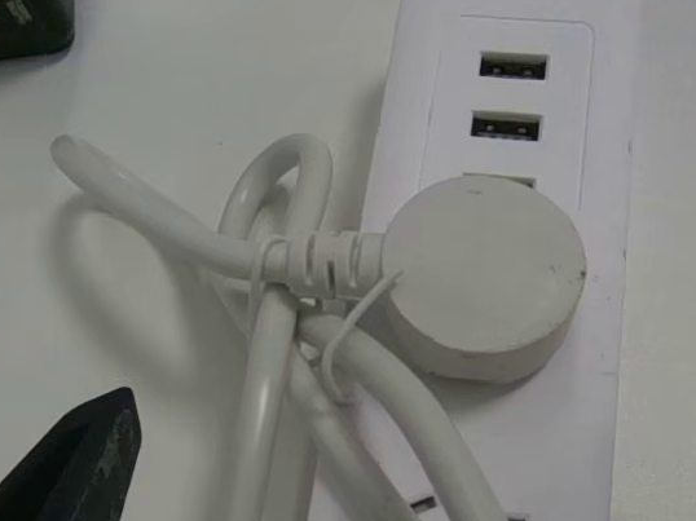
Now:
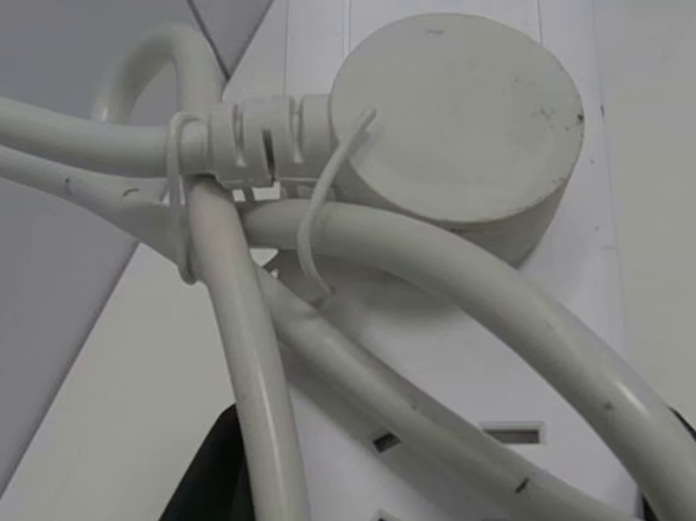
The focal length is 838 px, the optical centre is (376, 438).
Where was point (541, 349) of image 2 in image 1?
moved
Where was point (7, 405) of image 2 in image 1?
out of view
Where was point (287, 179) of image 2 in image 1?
moved
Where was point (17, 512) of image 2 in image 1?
out of view
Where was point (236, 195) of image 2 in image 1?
moved
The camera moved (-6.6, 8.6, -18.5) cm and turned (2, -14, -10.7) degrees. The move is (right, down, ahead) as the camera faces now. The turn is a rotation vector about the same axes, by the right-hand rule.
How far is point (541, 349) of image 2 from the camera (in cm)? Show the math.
Match in image 1: it moved, so can't triangulate
Depth by eye ≈ 8.9 cm
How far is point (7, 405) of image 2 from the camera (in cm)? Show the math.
Match in image 1: out of view, so can't triangulate
Depth by eye ≈ 38.0 cm
